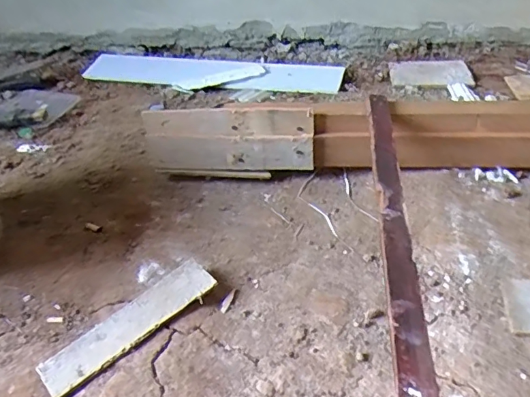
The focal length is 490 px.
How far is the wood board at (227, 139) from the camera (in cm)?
84.1
